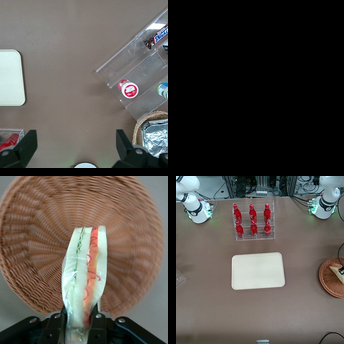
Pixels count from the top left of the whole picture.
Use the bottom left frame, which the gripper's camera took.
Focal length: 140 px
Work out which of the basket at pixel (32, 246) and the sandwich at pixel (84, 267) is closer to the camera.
The sandwich
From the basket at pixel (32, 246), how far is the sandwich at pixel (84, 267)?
About 18.6 cm
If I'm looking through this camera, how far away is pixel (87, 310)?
About 12.7 cm
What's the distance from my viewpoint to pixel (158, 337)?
About 31.6 cm
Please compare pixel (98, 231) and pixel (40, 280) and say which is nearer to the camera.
Pixel (98, 231)
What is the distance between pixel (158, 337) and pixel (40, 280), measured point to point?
About 31.0 cm
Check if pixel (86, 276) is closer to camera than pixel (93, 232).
Yep
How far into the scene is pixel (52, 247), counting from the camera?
About 28.8 cm
